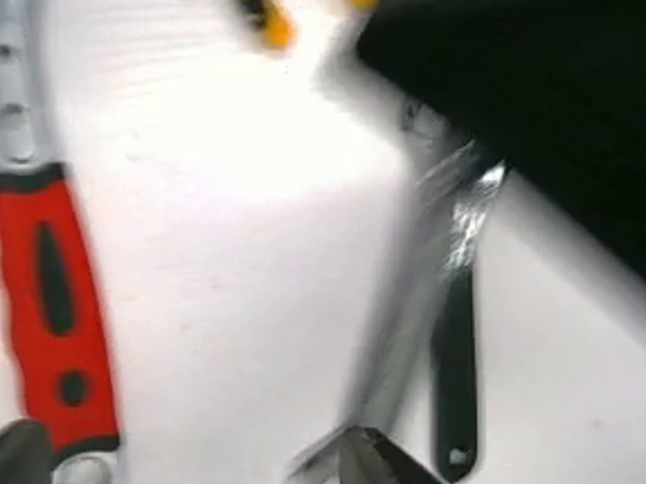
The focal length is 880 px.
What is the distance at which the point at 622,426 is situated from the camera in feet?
1.516

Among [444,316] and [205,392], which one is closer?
[205,392]

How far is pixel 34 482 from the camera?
14.2 cm

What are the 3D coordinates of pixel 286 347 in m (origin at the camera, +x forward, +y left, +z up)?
(0.362, 0.015, -0.044)

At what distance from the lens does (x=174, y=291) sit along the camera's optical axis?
335 millimetres

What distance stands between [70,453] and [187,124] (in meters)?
0.130

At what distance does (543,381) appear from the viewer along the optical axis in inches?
17.05

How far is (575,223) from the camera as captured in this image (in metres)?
0.128

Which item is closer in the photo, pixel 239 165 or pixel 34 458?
pixel 34 458

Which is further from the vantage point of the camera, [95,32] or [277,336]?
[277,336]

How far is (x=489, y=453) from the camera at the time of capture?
0.420 m

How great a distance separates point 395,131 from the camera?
0.379m

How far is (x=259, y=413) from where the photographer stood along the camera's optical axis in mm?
358

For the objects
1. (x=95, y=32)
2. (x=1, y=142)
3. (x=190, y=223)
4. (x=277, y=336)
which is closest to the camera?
(x=1, y=142)

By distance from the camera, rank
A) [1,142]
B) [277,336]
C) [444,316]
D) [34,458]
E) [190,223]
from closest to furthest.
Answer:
[34,458] < [1,142] < [190,223] < [277,336] < [444,316]

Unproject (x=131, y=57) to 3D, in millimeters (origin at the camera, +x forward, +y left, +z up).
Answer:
(321, 70, 66)

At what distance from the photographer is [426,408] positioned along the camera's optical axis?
398mm

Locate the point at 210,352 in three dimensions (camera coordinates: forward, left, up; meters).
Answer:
(0.345, 0.045, -0.044)

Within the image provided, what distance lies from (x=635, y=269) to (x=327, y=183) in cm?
24.3

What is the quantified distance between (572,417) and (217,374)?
0.196 meters

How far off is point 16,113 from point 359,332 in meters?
0.166

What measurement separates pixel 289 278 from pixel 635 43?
0.254 m

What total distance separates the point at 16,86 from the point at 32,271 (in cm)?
6.3
